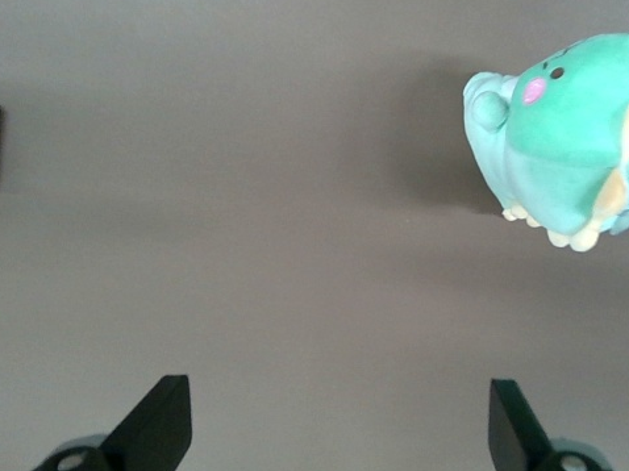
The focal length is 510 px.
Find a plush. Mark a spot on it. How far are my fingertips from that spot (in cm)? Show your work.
Where the fingertips would meet: at (344, 391), depth ~ 16.4 cm
Plush: at (575, 138), depth ~ 28.9 cm
Forward = object depth - fingertip depth = 28.9 - 16.4 = 12.5 cm
Right of the fingertips ~ 12.3 cm
Down from the fingertips ~ -9.8 cm
Total distance = sqrt(forward**2 + right**2 + down**2) = sqrt(12.5**2 + 12.3**2 + (-9.8)**2) = 20.1 cm
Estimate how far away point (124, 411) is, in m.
0.54
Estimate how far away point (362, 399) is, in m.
0.54
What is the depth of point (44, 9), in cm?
43.0
